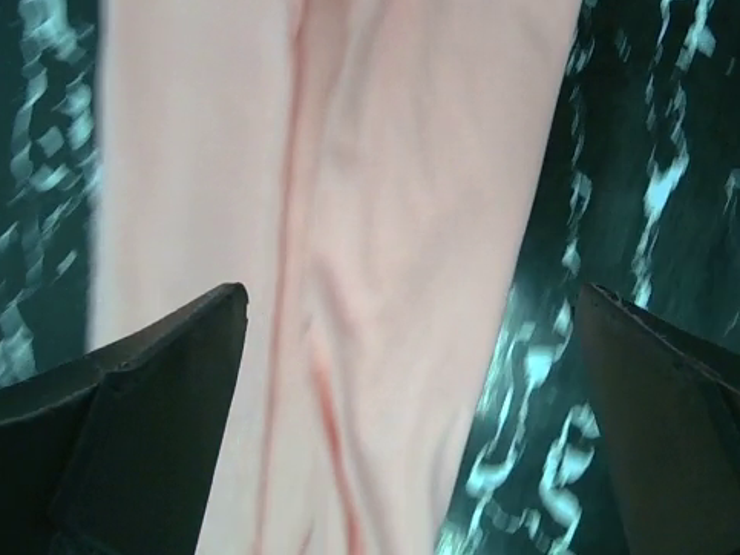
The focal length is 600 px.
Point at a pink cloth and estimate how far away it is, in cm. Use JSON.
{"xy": [339, 22], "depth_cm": 27.4}
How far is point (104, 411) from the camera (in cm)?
8.3
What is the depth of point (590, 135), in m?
0.28
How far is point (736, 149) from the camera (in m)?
0.27
